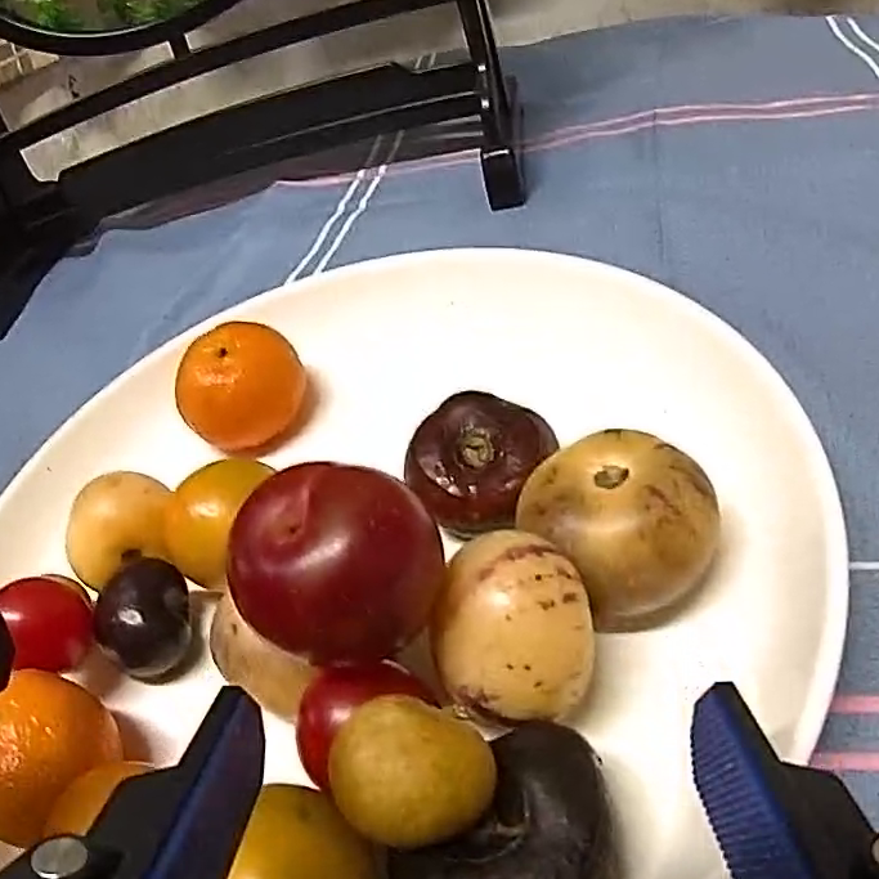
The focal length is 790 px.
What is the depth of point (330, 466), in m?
0.15
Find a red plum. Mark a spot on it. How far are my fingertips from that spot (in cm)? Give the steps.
Where the fingertips would meet: pixel (491, 714), depth ≈ 12.9 cm
Red plum: pixel (335, 559), depth ≈ 13.4 cm
Forward = object depth − fingertip depth = 13.4 − 12.9 = 0.5 cm
Right of the fingertips ≈ -2.7 cm
Down from the fingertips ≈ -2.6 cm
Total distance = √(forward² + right² + down²) = √(0.5² + (-2.7)² + (-2.6)²) = 3.8 cm
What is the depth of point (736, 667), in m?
0.16
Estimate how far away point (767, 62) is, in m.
0.40
